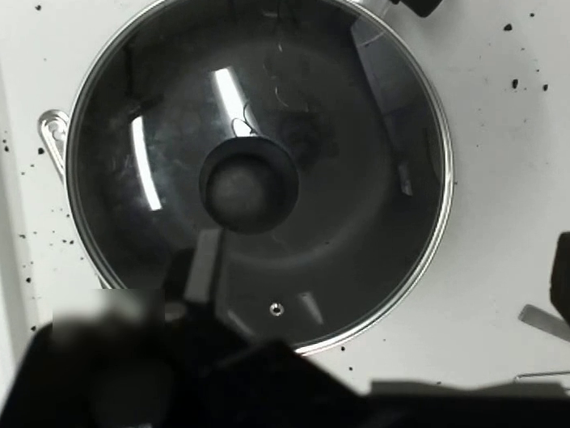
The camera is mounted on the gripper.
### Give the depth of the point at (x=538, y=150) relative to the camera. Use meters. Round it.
0.47 meters from the camera.

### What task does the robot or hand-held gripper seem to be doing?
It seems to be reaching for the knob to handle the cover of the cookware.

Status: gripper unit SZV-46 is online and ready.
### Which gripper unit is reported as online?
Unit SZV-46

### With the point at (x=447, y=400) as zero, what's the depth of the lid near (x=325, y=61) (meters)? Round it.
0.34 meters behind.

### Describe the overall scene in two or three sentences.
A round pan with a clear lid and a black knob sits on a white surface scattered with small dark specks. A dark gripper reaches in from the bottom of the view. Bright reflections show on the lid, and parts of other objects are visible at the right edge.

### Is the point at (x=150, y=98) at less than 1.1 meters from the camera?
yes

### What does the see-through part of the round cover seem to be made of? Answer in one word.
Glass

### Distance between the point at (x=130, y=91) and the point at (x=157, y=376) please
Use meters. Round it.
0.36 meters or so.

